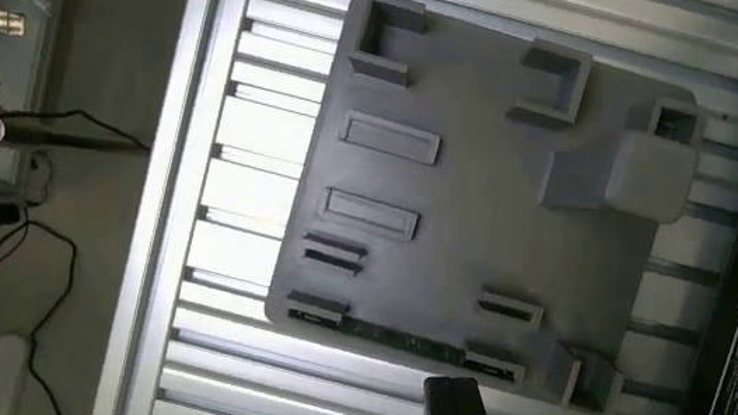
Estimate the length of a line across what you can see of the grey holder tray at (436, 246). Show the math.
Real size ≈ 21.6 cm
Edges: (308, 154), (648, 252)
Apparent size = sqrt((648 - 308)^2 + (252 - 154)^2) = 354 px
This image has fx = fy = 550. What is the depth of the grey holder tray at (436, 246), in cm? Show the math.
Depth = focal length * real size / apparent size = 550 * 21.6 / 354 = 33.6 cm
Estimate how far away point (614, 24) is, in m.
0.334
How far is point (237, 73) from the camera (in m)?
0.338
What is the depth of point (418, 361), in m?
0.318
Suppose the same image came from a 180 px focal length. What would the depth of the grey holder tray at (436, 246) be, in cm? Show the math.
Depth = focal length * real size / apparent size = 180 * 21.6 / 354 = 11.0 cm
